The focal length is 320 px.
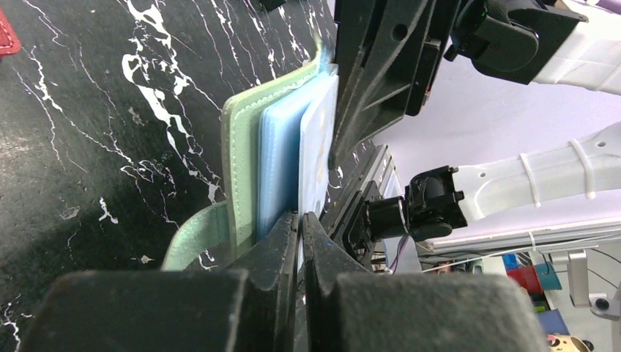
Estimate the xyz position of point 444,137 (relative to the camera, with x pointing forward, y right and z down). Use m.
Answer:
(0.691, 0.307, -0.091)

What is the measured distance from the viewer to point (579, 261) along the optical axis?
66.8 cm

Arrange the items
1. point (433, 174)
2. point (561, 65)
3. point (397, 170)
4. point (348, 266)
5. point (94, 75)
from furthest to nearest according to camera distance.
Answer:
point (397, 170) → point (433, 174) → point (561, 65) → point (94, 75) → point (348, 266)

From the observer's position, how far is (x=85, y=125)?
17.2cm

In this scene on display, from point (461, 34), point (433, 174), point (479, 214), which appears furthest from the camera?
point (433, 174)

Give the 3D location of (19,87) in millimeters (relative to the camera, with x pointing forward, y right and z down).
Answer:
(150, -137, -44)

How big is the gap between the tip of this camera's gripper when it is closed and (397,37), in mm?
111

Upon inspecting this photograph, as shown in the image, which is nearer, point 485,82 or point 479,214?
point 479,214

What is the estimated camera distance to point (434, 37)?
0.632 feet

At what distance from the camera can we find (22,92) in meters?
0.151

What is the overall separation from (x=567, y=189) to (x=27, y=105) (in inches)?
19.25

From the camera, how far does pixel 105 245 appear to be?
0.167 metres

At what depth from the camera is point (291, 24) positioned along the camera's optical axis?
0.452m

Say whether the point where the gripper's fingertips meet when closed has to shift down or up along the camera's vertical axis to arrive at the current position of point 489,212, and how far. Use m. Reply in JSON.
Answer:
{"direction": "down", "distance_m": 0.026}

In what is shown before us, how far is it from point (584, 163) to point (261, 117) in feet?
1.317

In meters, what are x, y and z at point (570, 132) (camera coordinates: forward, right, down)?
(0.598, 0.510, -0.089)

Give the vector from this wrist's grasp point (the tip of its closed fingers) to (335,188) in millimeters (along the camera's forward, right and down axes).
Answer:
(299, 46, -4)

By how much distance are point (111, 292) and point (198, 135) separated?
0.225 meters

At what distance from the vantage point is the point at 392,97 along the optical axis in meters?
0.207

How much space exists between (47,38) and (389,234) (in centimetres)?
44.5

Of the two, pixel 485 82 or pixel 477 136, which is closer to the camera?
pixel 485 82

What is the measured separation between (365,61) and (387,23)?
0.022 m

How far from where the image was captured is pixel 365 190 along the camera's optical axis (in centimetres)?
56.1

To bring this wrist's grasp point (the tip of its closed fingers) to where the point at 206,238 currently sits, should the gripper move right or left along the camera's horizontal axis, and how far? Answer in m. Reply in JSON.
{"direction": "left", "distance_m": 0.038}

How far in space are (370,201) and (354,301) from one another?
1.714 ft

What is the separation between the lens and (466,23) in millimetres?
229
